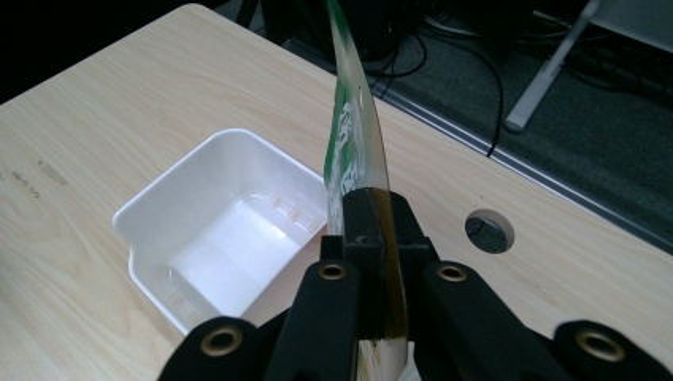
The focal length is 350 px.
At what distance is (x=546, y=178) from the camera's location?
4.104 ft

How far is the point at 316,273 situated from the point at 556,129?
1593mm

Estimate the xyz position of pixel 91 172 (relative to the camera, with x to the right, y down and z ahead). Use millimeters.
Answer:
(-270, -20, 378)

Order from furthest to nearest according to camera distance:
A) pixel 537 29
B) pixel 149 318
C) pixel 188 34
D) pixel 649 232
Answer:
pixel 537 29 > pixel 649 232 > pixel 188 34 > pixel 149 318

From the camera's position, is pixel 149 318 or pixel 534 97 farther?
pixel 534 97

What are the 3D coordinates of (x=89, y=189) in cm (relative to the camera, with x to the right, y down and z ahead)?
(-26.4, -0.1, 36.6)

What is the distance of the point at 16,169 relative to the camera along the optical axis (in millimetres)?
378

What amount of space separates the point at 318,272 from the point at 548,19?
208.8 cm

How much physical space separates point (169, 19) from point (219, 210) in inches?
14.19

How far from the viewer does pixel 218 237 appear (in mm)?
335

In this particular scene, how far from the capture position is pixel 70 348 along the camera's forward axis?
0.940 feet

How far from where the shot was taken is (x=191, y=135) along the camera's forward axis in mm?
407

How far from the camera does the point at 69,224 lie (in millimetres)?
345

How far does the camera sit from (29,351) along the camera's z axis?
0.936 feet

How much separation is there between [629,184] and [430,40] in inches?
39.59

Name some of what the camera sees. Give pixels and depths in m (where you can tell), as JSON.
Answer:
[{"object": "packet", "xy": [353, 135]}, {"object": "white bin", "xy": [151, 215], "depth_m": 0.272}]

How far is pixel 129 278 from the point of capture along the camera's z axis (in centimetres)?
31.8

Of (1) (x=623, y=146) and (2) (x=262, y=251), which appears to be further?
(1) (x=623, y=146)
